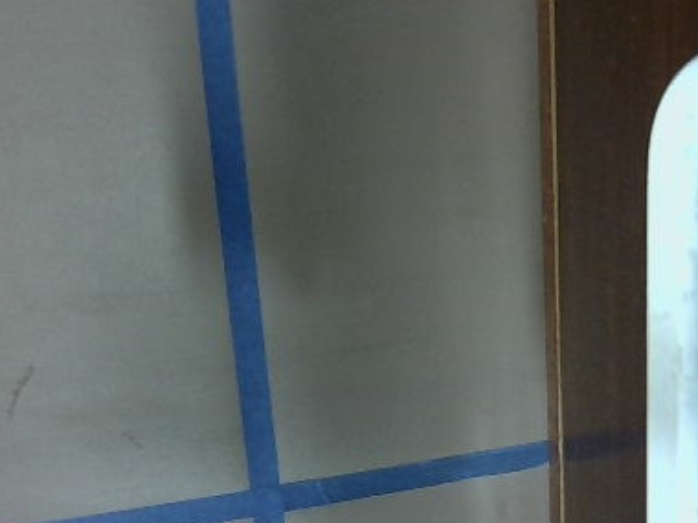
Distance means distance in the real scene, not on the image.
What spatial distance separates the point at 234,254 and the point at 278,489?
0.272 ft

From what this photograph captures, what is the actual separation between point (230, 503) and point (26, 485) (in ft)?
0.208

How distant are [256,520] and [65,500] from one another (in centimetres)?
6.1

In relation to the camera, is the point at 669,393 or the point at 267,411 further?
the point at 267,411

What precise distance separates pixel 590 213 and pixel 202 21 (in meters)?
0.130

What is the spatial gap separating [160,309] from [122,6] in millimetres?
93

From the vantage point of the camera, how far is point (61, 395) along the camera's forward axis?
0.279 m

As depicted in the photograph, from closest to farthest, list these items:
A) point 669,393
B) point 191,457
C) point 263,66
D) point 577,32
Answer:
point 669,393, point 577,32, point 263,66, point 191,457

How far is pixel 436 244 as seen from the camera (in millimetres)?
286

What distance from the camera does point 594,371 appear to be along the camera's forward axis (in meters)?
0.262

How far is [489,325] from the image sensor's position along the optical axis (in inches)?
11.60

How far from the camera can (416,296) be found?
28.9 centimetres

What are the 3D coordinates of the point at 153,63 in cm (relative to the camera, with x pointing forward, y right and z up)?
(26.2, -5.8, 6.0)

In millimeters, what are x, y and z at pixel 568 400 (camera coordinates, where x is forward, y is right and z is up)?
(285, 75, -48)

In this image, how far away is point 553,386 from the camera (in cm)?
29.7

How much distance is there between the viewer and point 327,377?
290mm

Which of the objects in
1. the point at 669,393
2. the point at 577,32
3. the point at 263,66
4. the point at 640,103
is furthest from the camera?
the point at 263,66

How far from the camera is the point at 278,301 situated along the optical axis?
0.283 m

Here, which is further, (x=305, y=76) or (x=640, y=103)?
(x=305, y=76)

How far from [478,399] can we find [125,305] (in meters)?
0.122

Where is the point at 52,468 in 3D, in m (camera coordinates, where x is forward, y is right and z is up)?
(0.284, -0.093, -0.066)

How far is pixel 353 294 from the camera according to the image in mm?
286
